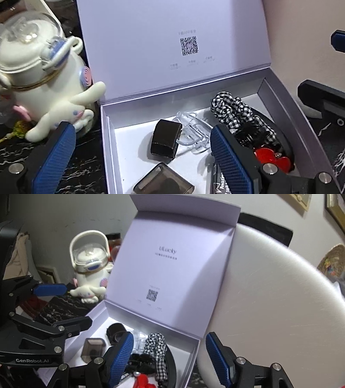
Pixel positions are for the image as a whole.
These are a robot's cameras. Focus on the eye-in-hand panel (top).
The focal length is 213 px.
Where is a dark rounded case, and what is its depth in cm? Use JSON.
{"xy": [165, 141], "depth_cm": 21.4}
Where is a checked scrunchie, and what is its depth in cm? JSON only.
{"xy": [232, 107], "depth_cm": 23.1}
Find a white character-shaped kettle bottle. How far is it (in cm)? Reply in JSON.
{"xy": [38, 73], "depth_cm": 17.7}
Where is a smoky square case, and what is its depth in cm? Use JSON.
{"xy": [163, 190], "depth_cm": 18.1}
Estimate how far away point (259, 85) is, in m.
0.27
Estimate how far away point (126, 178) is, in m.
0.22
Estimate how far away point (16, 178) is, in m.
0.06
